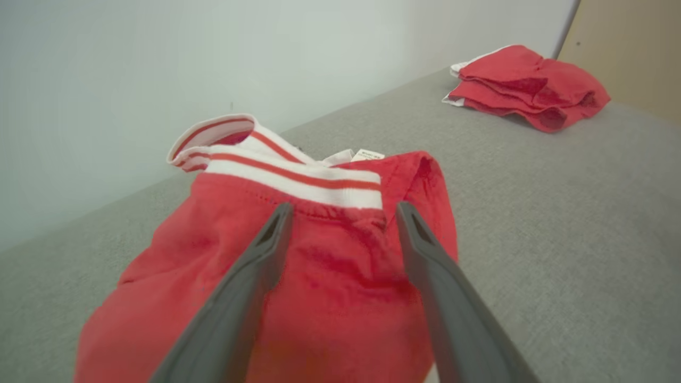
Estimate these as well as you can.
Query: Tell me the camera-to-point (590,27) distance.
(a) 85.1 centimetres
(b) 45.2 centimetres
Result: a
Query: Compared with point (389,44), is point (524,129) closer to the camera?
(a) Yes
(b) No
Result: a
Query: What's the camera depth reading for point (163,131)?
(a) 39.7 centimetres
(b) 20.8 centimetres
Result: a
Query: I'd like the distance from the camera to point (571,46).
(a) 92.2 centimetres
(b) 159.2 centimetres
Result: a
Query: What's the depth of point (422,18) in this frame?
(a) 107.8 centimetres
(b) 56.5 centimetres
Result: b
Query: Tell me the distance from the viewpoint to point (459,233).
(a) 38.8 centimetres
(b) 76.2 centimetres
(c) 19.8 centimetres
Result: c
